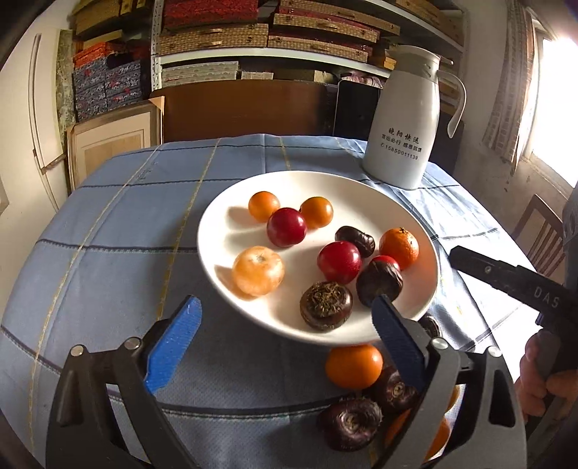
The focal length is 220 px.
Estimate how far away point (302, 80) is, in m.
0.933
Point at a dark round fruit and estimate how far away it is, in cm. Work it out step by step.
Pixel: (326, 306)
Edges: (308, 287), (344, 323)
Span in the image = sqrt((344 - 308)^2 + (323 - 287)^2) = 51 px
Real span ≈ 3.9 cm
Distance = focal length * real span / span in the image = 220 * 3.9 / 51 = 16.8 cm
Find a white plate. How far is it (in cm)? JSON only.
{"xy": [231, 220], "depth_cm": 24.9}
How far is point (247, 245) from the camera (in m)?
0.234
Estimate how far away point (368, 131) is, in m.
1.028
